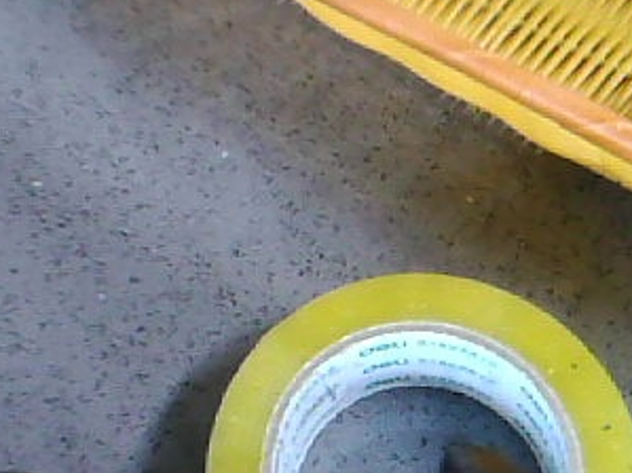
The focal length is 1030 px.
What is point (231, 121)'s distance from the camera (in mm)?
396

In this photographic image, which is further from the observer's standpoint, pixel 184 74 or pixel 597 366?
pixel 184 74

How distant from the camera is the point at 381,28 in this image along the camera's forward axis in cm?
33.2

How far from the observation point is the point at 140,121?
403 millimetres

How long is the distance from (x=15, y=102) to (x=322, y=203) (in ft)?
0.454

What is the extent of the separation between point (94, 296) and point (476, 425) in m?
0.144

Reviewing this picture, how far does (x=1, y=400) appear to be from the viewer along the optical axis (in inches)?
14.27

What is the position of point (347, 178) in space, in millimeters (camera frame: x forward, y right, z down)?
(376, 11, -21)

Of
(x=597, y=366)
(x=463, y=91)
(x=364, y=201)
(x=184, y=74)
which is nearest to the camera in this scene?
(x=597, y=366)

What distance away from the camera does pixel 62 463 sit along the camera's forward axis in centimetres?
34.8

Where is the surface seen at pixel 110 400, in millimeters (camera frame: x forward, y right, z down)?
(356, -71, 57)

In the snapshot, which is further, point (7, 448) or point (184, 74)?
point (184, 74)

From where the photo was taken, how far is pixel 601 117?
30.4 cm

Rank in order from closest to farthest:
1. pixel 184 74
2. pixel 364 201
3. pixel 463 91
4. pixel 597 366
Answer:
pixel 597 366, pixel 463 91, pixel 364 201, pixel 184 74

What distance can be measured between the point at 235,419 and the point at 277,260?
0.084 m

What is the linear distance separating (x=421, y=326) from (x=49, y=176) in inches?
6.86

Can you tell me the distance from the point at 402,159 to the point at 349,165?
1.9 cm

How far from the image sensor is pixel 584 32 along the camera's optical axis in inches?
14.79

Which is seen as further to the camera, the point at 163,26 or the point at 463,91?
the point at 163,26

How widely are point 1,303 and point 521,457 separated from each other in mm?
195

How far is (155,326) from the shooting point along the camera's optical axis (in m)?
0.366

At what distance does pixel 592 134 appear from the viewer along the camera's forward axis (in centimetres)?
30.4

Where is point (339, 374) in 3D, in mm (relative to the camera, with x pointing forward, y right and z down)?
(311, 7, 42)
